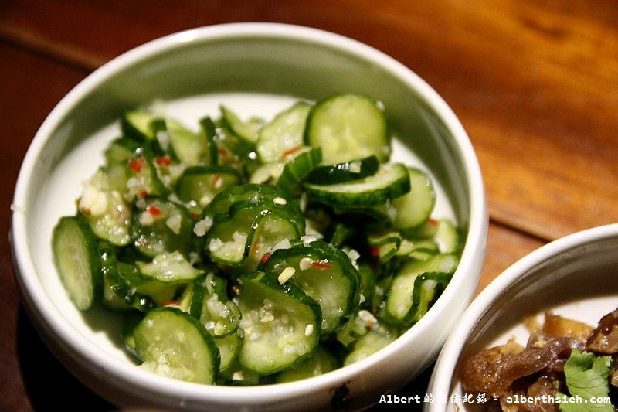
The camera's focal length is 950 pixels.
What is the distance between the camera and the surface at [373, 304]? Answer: 252 mm
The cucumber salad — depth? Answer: 244 mm
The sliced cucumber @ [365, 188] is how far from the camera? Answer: 252 mm
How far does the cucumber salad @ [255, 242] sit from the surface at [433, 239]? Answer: 54 mm
